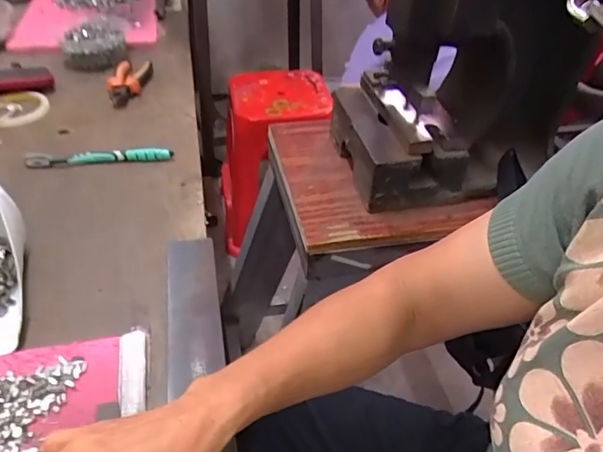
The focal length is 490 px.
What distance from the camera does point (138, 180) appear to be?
627 mm

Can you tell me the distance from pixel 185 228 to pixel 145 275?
81 mm

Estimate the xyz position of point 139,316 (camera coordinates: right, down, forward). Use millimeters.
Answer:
(-156, 88, 474)

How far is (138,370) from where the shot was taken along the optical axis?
413 millimetres

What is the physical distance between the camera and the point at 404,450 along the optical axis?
55.8 centimetres

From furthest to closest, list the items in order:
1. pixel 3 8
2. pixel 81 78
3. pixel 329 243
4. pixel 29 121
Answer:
pixel 3 8
pixel 81 78
pixel 29 121
pixel 329 243

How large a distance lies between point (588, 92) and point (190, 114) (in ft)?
1.898

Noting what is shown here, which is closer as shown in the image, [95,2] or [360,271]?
[360,271]

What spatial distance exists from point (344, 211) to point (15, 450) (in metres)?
0.440

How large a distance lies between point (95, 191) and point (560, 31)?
59.8 centimetres

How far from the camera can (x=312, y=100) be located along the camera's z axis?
1.382 m

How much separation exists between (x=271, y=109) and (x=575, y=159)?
1098 mm

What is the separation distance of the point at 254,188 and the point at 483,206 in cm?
92.4

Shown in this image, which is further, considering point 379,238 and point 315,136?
point 315,136

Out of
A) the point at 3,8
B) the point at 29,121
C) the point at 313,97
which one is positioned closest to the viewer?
the point at 29,121

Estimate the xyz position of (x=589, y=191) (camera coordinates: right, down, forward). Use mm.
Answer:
(162, -19, 278)

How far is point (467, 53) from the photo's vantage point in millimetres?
618

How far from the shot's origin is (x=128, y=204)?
584 millimetres

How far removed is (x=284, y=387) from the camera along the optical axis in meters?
0.360

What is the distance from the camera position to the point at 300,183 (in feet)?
2.296

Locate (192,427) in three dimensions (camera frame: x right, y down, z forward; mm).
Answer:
(-70, 128, 314)

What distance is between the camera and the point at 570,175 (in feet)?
0.995
